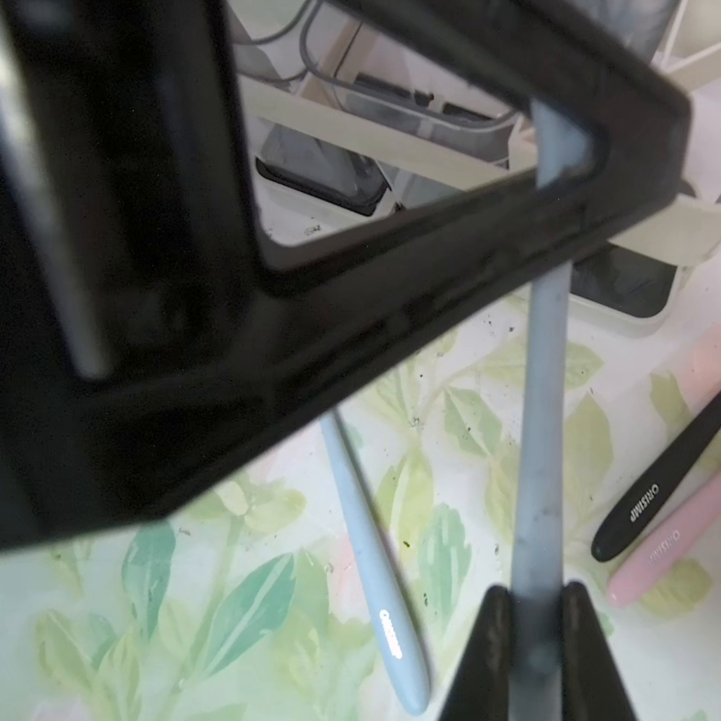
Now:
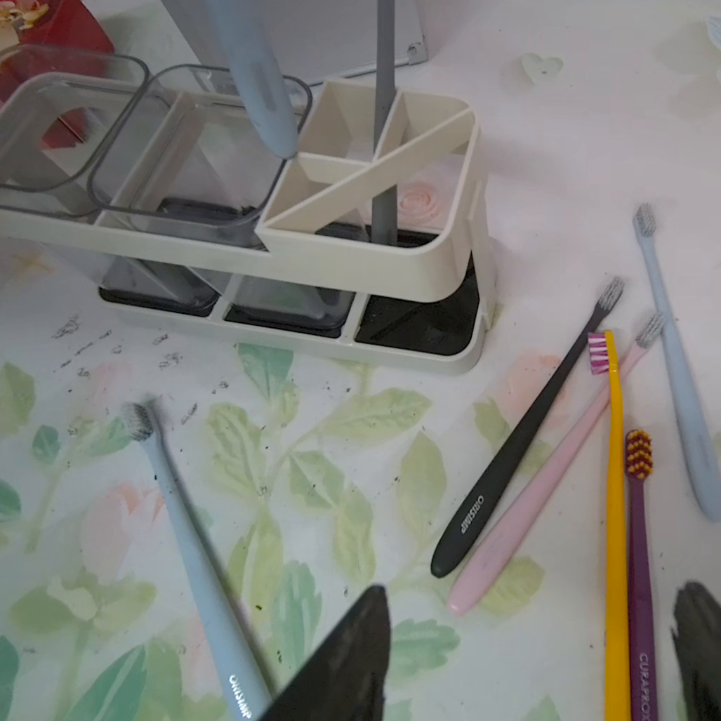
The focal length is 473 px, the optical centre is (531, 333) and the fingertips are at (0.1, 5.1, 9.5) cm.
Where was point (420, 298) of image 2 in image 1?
[670, 262]
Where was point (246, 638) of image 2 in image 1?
[394, 573]
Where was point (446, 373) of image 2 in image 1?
[623, 333]
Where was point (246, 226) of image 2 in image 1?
[493, 134]
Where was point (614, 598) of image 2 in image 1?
out of view
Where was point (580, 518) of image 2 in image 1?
out of view
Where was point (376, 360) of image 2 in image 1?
[545, 302]
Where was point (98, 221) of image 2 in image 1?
[301, 91]
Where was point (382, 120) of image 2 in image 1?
[670, 6]
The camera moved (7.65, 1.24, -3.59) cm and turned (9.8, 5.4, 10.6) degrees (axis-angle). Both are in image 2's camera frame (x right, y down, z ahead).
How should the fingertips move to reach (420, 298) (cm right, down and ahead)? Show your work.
Same point in image 1: (670, 262)
Lens distortion: small
Corrected for the turn = (670, 262) rotated by (-9.8, -5.4, -10.6) degrees = (614, 324)
Shift in x = 614 − 420 = 194 px
Pixels from centre = 614 − 531 = 83 px
Depth = (focal length × move right − pixels from centre × move ahead) / shift = (473 × 7.65 − 83 × (-3.59)) / 194 = (3618.45 − (-297.97)) / 194 = 3916.42 / 194 = 20.2 cm
Right of the camera = (x − centre x) × depth / focal length = (420 − 531) × 20.2 / 473 = -4.7 cm
Down from the camera = (y − centre y) × depth / focal length = (298 − 333) × 20.2 / 473 = -1.5 cm
Offset = (right, down, depth) − fingertips = (-4.7, -1.5, 20.2) − (0.1, 5.1, 9.5) = (-4.8, -6.6, 10.7) cm
Is that point where the fingertips would close? no
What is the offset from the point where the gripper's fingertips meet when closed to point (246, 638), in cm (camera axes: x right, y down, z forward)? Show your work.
Same point in image 1: (394, 573)
Lens distortion: small
Corrected for the turn = (394, 573) rotated by (-9.8, -5.4, -10.6) degrees = (387, 725)
Shift in x = 387 − 246 = 141 px
Pixels from centre = 387 − 531 = -144 px
Depth = (focal length × move right − pixels from centre × move ahead) / shift = (473 × 7.65 − (-144) × (-3.59)) / 141 = (3618.45 − 516.96) / 141 = 3101.49 / 141 = 22.0 cm
Right of the camera ≈ -13.3 cm
Down from the camera ≈ 13.2 cm
Offset = (right, down, depth) − fingertips = (-13.3, 13.2, 22.0) − (0.1, 5.1, 9.5) = (-13.4, 8.1, 12.5) cm
Is that point where the fingertips would close? no
